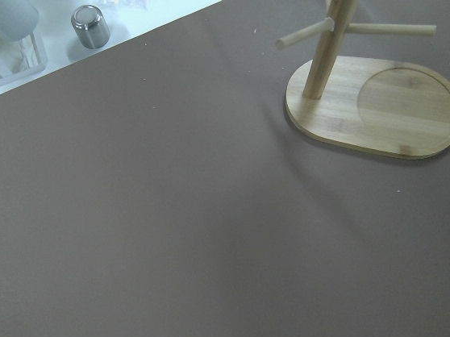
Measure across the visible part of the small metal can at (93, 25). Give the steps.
True size ≈ 5.6 cm
Edges: (77, 33), (104, 20)
Size in the image = √((104 − 77)² + (33 − 20)²) = 30 px
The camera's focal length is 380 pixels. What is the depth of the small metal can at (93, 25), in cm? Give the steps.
Distance from the camera = focal length × true size ÷ size in the image = 380 × 5.6 ÷ 30 = 70.9 cm
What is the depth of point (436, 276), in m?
0.41
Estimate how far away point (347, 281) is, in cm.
41.6
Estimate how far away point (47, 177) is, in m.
0.50
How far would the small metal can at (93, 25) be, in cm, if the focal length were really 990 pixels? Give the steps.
Distance from the camera = focal length × true size ÷ size in the image = 990 × 5.6 ÷ 30 = 184.8 cm
